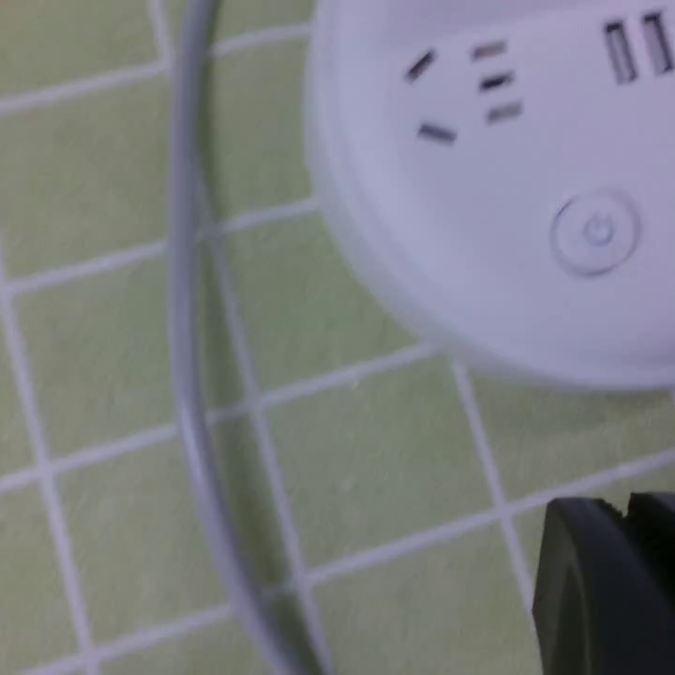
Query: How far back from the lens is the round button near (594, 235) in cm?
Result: 17.0 cm
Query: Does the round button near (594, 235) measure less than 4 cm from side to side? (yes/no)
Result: Yes
